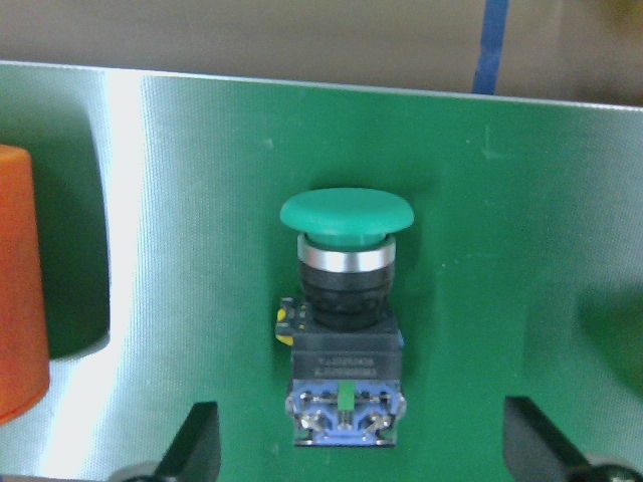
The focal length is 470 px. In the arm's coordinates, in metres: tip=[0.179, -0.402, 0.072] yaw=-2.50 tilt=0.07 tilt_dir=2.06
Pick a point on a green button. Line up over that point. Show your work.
Green button: at (340, 218)
Going straight down, the gripper lands at: (357, 409)
Offset right in the image ≈ -0.004 m
Offset up in the image ≈ 0.068 m
Image right, in the arm's axes = (cos(yaw), sin(yaw)) = (cos(-2.50), sin(-2.50)) = (-0.801, -0.598)
Image up, in the arm's axes = (-sin(yaw), cos(yaw)) = (0.598, -0.801)
Move = offset right × image right + offset up × image up = -0.004 × (-0.801, -0.598) + 0.068 × (0.598, -0.801) = (0.044, -0.052) m
Target = tip + move = (0.179, -0.402) + (0.044, -0.052) = (0.223, -0.454) m
Distance to move = √(0.044² + (-0.052)²) = 0.068 m
Lined up already (within 0.02 m)? 0.068 ≥ 0.02, so no
